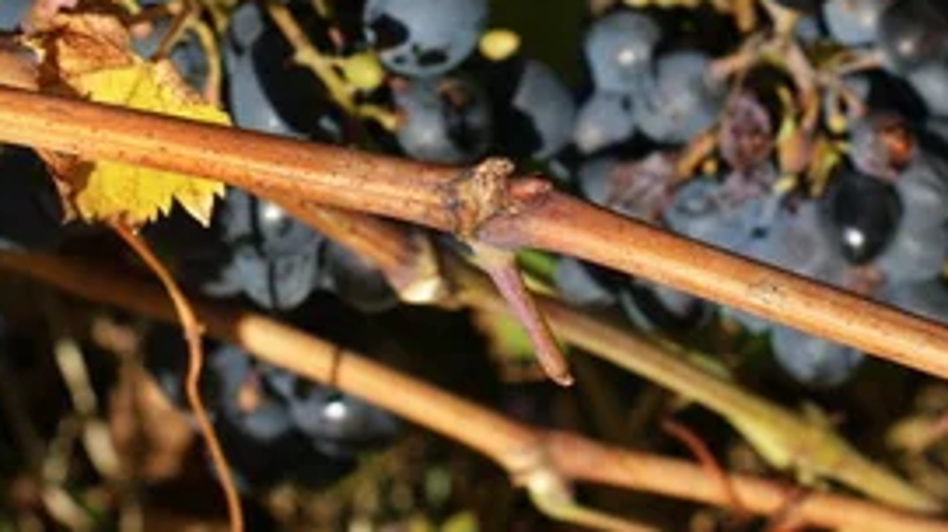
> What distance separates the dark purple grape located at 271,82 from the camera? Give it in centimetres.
The z-distance from the camera to the dark purple grape located at 271,82 is 42.7 cm.
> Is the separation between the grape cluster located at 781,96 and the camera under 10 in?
no
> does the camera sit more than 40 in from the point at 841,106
no
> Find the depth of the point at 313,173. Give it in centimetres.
Measured from the camera, the point at 313,173 is 36.7 cm away.
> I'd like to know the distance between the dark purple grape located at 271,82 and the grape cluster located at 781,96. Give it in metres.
The actual distance between the dark purple grape located at 271,82 and the grape cluster located at 781,96 is close to 0.070 m.
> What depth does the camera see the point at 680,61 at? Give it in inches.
The point at 680,61 has a depth from the camera of 17.5 in.
